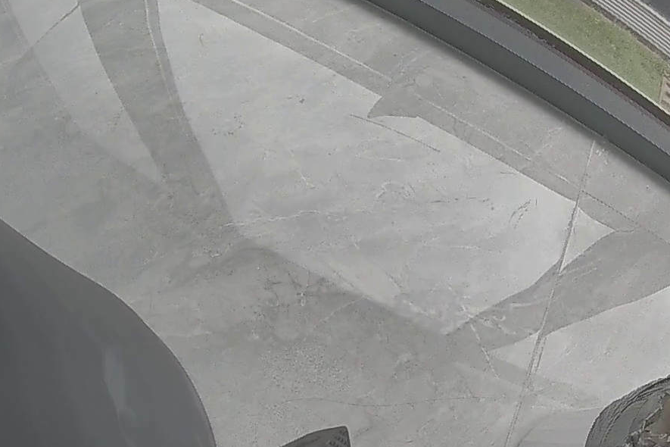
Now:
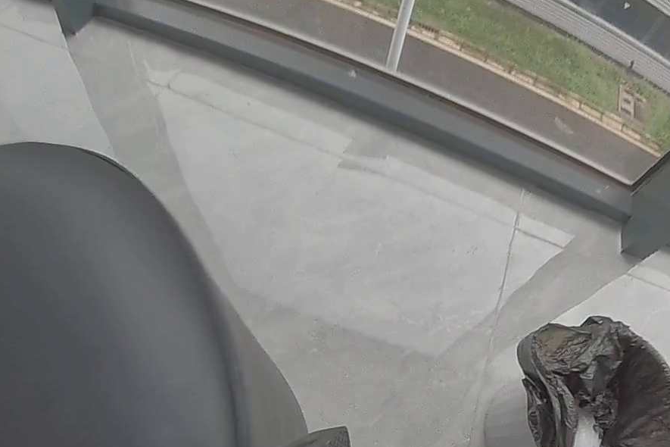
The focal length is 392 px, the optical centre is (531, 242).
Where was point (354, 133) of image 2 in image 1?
[371, 33]
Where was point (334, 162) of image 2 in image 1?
[336, 64]
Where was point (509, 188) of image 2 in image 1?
[576, 137]
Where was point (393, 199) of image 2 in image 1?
[413, 124]
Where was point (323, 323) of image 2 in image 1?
[276, 295]
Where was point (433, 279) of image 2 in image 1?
[457, 248]
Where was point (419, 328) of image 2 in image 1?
[427, 321]
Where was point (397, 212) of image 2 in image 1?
[416, 143]
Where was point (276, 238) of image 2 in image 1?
[230, 156]
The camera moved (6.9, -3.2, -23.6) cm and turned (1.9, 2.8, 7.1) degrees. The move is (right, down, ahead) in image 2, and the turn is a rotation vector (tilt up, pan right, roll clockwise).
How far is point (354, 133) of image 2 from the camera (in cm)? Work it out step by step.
Same point in image 1: (371, 33)
Lens distortion: too large to triangulate
Depth: about 72.6 cm
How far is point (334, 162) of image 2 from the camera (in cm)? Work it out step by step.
Same point in image 1: (336, 64)
Lens distortion: too large to triangulate
Depth: about 68.0 cm
